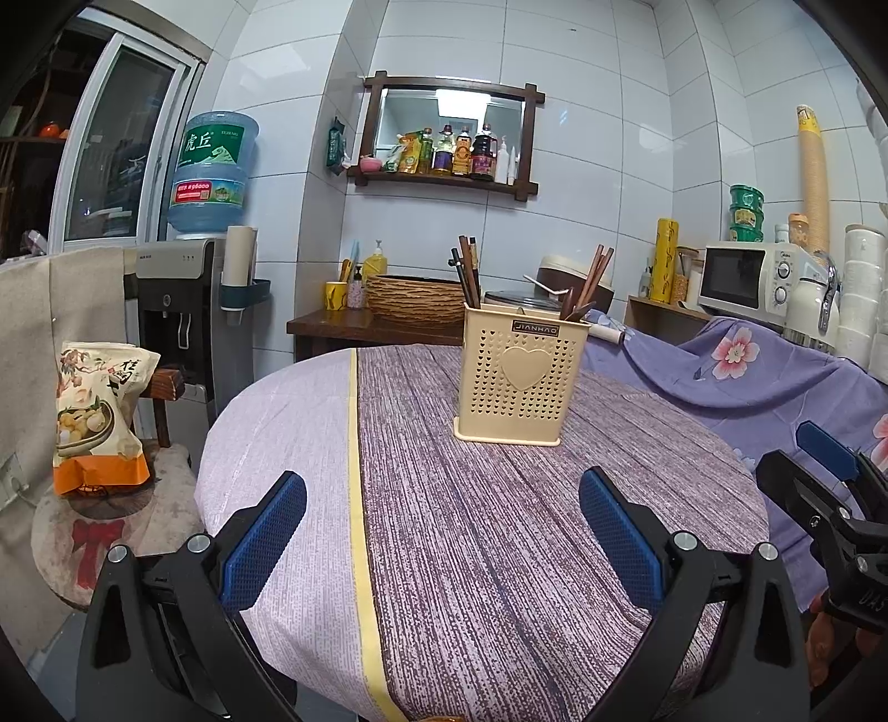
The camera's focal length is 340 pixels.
> how wide would u say the utensil holder is
[centimetres] Tell me briefly.
Close to 13.3 cm.
> Need to know the nearer one: the utensil holder or the round table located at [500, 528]. Tell me briefly.
Going with the round table.
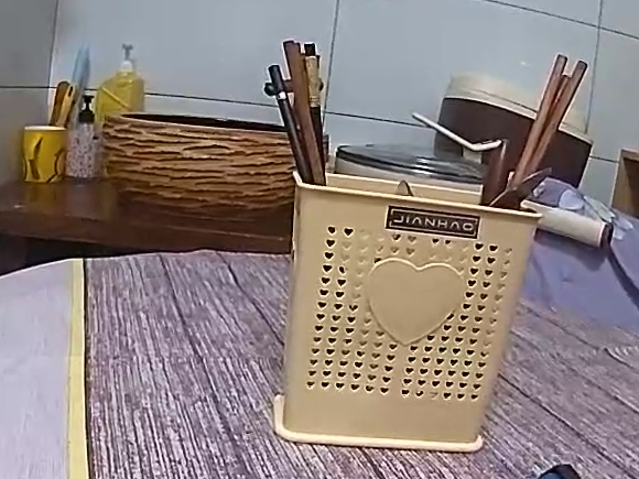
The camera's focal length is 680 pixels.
> how wide would u say the cream perforated utensil holder is
[centimetres] Tell me briefly.
Close to 13.3 cm.
> Need to know the nearer one: the wicker basket or the cream perforated utensil holder. Tell me briefly.
Going with the cream perforated utensil holder.
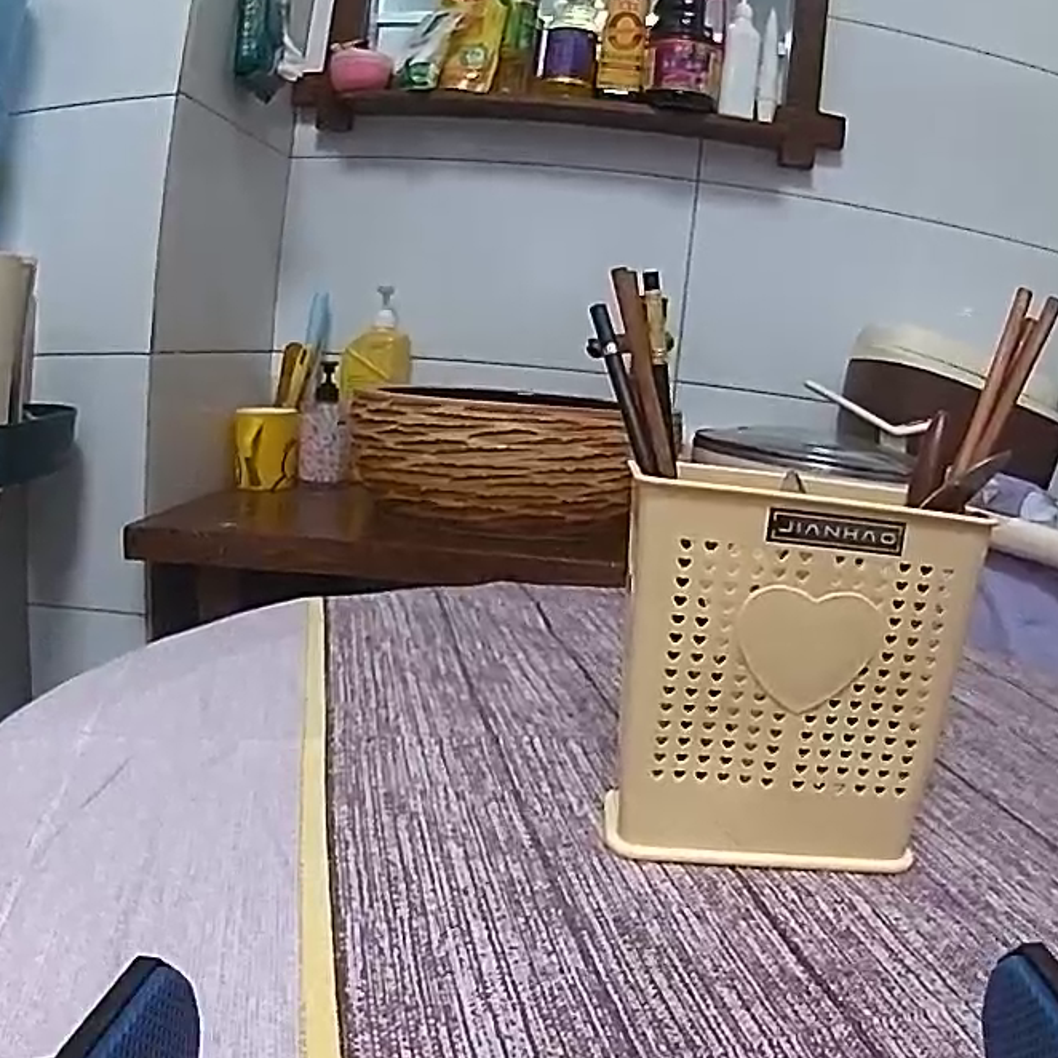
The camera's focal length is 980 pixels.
> Need to know the nearer one: the wall shelf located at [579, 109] or the cream perforated utensil holder. Tell me briefly.
Going with the cream perforated utensil holder.
